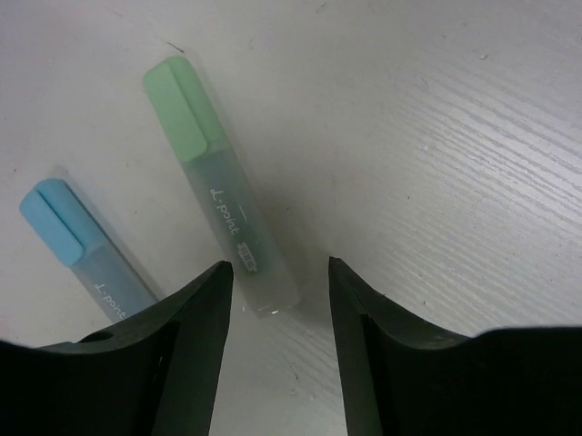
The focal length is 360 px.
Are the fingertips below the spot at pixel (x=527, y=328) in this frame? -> no
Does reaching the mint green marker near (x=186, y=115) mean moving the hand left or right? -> left
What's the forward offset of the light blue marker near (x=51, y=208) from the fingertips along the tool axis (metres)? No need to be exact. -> 0.03
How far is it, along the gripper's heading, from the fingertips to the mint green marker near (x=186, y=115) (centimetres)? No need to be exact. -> 5
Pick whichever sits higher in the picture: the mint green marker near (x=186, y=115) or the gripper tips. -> the mint green marker near (x=186, y=115)
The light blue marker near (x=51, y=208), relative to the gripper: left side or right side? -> left
